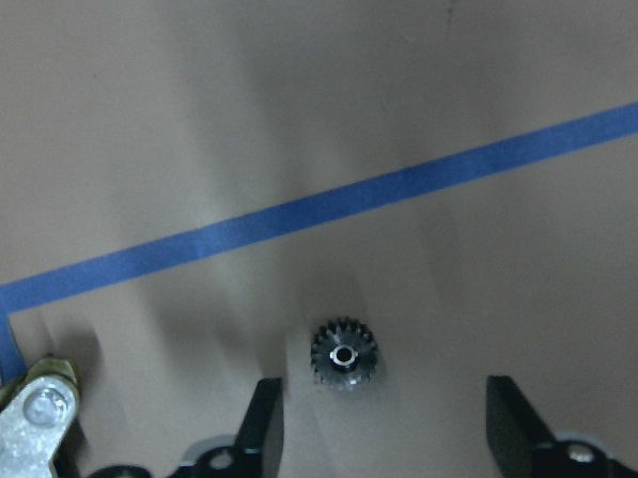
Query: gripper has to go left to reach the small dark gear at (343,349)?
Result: yes
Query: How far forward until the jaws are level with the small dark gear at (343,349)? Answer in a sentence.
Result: Projected onto the approach axis, the distance from the fingertips to the small dark gear at (343,349) comes to 1.7 cm.
